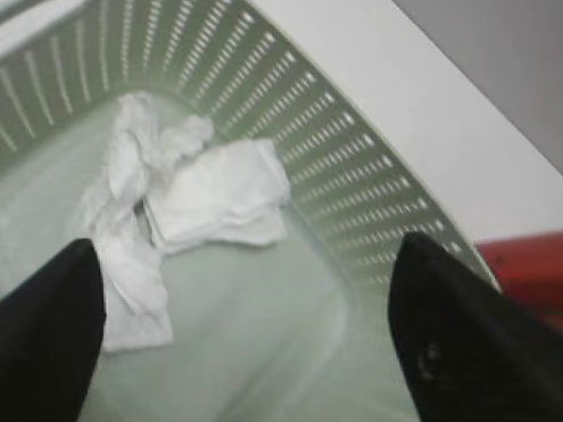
Operator: Relative to the camera, is pixel [264, 360] farther off than pixel [317, 8]?
1. Yes
2. No
Robot: 2
Operator: Could you work out the distance between pixel [472, 125] and pixel [317, 8]?
1. 50.8 cm
2. 15.5 cm
3. 28.0 cm
Robot: 2
Operator: What's the range from the camera to pixel [433, 266]?
1. 10.4 cm
2. 6.3 cm
3. 3.8 cm
Robot: 1
Operator: which one closer to camera, pixel [0, 185] or pixel [502, 59]?
1. pixel [0, 185]
2. pixel [502, 59]
Robot: 1
Operator: what depth is pixel [472, 125] at
1. 45.1 cm
2. 23.5 cm
3. 6.4 cm
4. 12.3 cm
Robot: 1
